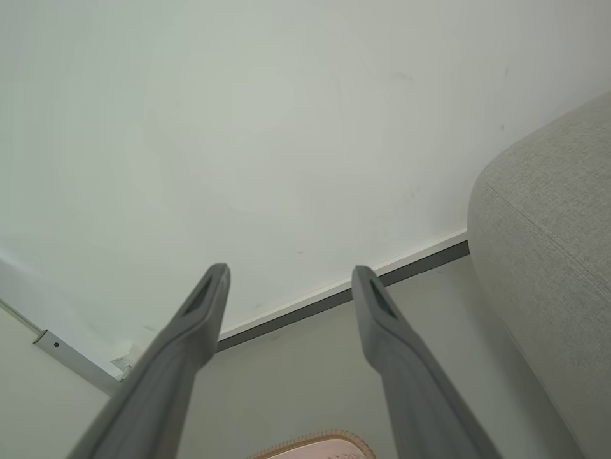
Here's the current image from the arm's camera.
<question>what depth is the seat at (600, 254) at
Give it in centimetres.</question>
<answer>22.6 cm from the camera.</answer>
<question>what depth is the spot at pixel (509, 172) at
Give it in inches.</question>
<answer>13.8 in or so.</answer>
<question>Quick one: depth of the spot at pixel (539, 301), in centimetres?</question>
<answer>I'd say 27.4 cm.</answer>
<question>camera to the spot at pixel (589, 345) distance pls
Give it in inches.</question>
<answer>Its depth is about 8.8 in.</answer>
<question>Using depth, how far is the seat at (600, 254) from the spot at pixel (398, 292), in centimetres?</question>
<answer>Roughly 50.4 cm.</answer>
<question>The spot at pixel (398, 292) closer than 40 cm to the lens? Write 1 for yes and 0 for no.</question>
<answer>0</answer>
